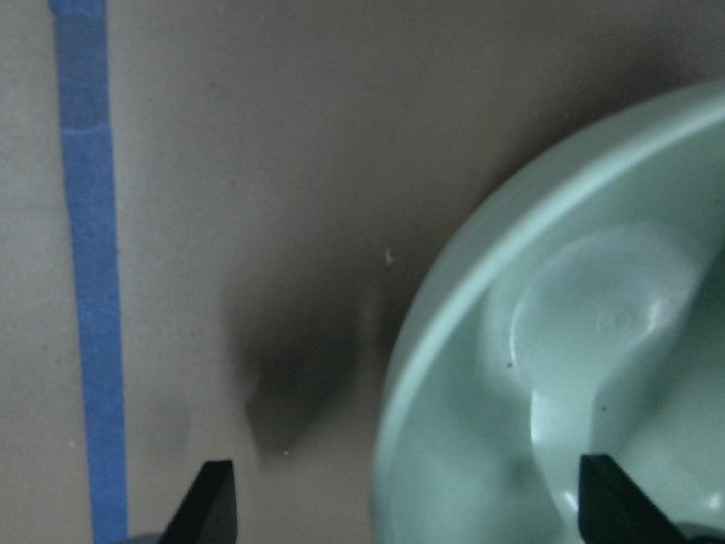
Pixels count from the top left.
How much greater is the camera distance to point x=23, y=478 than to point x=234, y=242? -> 2.4 cm
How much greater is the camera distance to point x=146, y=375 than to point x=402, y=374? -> 3.3 cm
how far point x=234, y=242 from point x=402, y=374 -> 5.1 cm
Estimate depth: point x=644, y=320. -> 14.3 cm
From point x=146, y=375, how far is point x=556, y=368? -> 10.6 cm
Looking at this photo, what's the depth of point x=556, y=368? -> 14.7 cm
